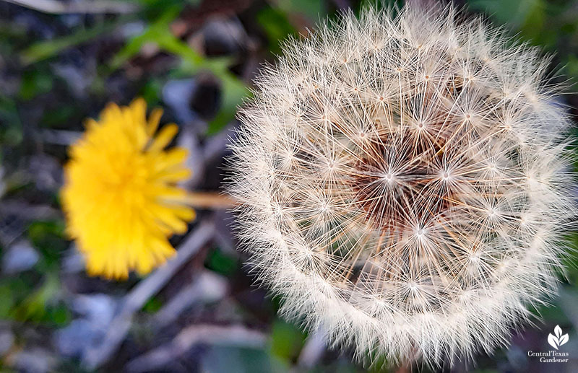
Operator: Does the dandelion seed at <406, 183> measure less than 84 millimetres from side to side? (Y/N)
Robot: Y
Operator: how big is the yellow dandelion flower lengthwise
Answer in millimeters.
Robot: 32
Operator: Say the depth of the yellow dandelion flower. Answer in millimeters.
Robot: 104
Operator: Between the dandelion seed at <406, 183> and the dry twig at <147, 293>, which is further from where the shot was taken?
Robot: dry twig
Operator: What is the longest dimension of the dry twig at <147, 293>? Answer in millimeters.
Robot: 42
